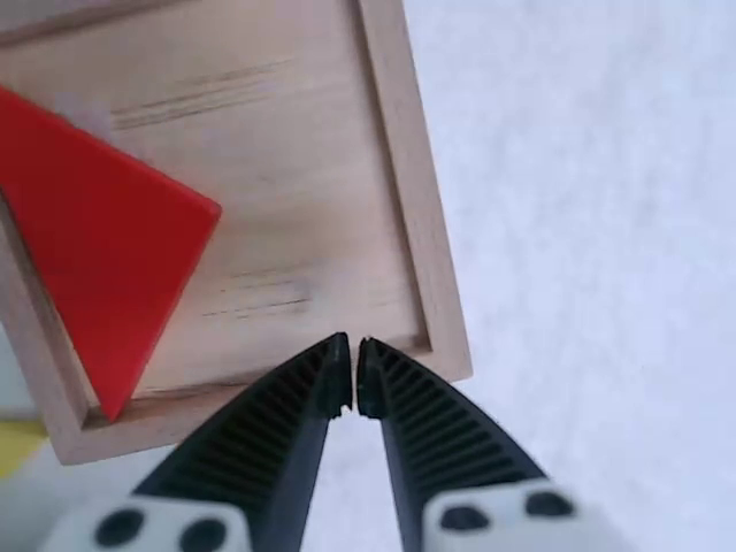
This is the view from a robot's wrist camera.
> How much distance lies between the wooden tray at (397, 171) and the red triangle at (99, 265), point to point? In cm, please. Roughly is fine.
8 cm
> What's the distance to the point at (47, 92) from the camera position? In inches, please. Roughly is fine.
5 in
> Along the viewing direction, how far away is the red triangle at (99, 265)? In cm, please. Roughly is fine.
14 cm
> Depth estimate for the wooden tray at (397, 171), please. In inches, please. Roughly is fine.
6 in
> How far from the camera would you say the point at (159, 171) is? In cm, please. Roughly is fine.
14 cm
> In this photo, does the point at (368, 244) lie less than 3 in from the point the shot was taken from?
Nope
